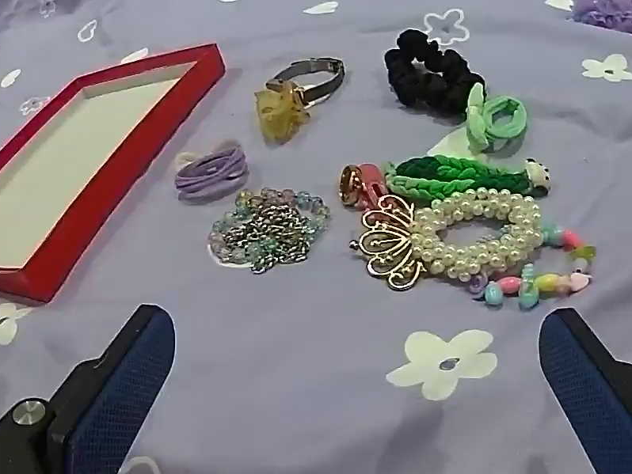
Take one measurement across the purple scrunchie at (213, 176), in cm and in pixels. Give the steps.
True size ≈ 5.1 cm
Edge pixels: (178, 194), (245, 158)
Size in pixels = √((245 − 178)² + (194 − 158)²) = 76 px
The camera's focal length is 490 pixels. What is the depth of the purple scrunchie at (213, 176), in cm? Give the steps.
Depth = focal length × true size ÷ size in pixels = 490 × 5.1 ÷ 76 = 32.9 cm
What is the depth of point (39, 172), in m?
0.41
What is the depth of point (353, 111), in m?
0.35
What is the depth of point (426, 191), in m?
0.26
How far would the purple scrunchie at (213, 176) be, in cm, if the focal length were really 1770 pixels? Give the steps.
Depth = focal length × true size ÷ size in pixels = 1770 × 5.1 ÷ 76 = 118.8 cm
